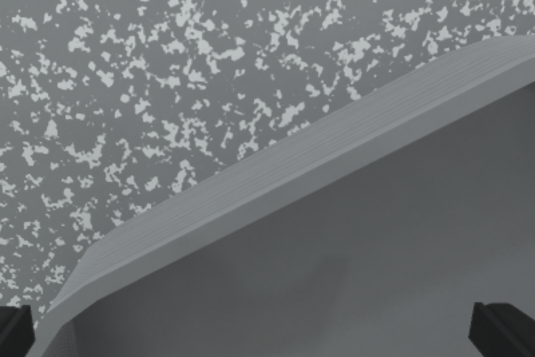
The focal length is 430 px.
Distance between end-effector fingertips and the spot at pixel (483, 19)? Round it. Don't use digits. Twelve centimetres.
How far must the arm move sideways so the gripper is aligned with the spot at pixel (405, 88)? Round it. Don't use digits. Five centimetres right.
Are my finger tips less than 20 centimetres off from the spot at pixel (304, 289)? Yes.
